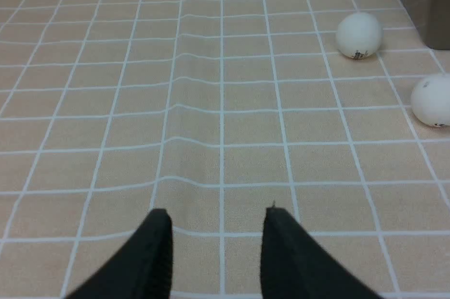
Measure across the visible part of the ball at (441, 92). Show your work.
Physical span ≈ 3.9 cm
Endpoints: (441, 73), (441, 127)
Apparent span = 127 − 73 = 54 px
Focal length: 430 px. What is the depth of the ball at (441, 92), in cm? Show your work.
Distance = focal length × physical span / apparent span = 430 × 3.9 / 54 = 31.1 cm
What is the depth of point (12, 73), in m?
0.415
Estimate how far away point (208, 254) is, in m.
0.264
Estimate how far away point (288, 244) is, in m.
0.093
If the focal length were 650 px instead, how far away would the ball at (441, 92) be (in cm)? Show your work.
Distance = focal length × physical span / apparent span = 650 × 3.9 / 54 = 46.9 cm
